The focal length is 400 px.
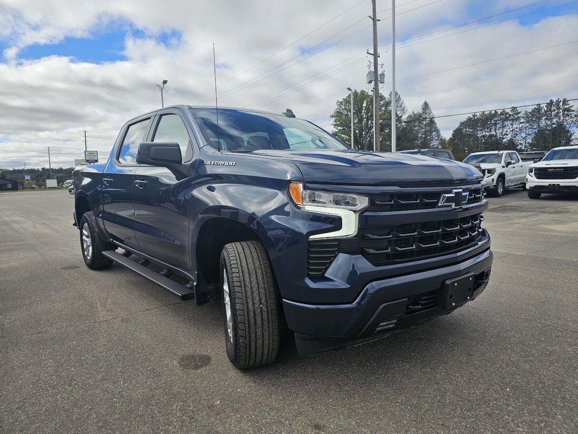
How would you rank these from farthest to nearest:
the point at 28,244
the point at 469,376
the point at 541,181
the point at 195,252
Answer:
the point at 541,181
the point at 28,244
the point at 195,252
the point at 469,376

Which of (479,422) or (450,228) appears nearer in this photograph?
(479,422)

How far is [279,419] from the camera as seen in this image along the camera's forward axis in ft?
6.68

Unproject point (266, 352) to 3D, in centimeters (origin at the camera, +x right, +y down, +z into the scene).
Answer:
(-13, 80, 239)

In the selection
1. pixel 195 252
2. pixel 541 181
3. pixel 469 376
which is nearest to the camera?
pixel 469 376

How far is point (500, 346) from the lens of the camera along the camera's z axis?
2.76m

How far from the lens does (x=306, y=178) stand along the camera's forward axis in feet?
7.01

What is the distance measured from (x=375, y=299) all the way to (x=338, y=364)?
0.75 m

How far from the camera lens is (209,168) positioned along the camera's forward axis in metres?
2.77

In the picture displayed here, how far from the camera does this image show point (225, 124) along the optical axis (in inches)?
129

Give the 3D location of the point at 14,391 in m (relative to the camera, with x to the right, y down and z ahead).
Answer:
(-1.57, 1.00, 2.32)

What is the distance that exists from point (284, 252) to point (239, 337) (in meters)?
0.60

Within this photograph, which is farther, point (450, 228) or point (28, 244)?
point (28, 244)

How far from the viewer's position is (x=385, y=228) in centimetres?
214

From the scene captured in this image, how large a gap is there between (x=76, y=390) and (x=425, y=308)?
2.05m

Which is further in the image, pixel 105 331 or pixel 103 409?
pixel 105 331

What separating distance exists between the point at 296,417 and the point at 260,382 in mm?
396

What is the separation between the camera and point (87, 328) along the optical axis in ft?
10.8

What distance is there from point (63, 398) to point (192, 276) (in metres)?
1.07

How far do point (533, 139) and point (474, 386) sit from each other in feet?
302

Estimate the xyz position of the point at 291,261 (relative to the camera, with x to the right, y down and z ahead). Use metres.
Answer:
(0.01, 0.24, 2.13)

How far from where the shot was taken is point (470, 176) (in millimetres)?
2695

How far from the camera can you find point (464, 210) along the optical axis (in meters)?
2.49
